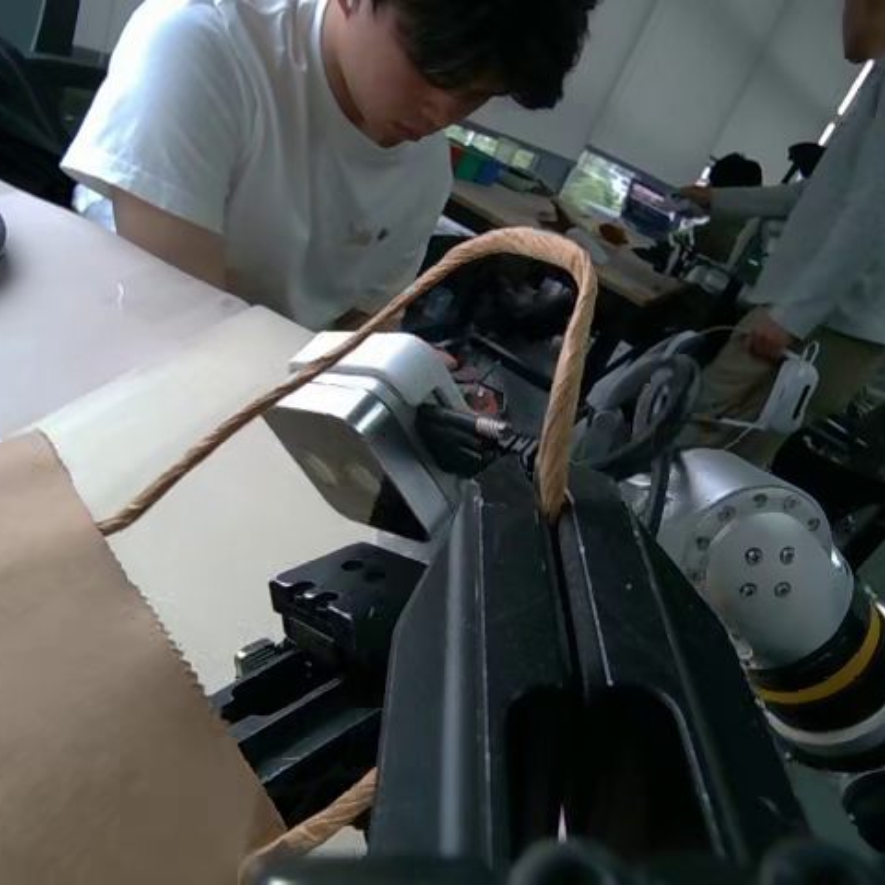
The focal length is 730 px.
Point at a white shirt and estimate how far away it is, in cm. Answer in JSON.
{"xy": [218, 124], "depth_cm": 65.5}
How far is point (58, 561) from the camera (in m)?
0.122
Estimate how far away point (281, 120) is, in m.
0.680
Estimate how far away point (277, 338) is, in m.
0.597
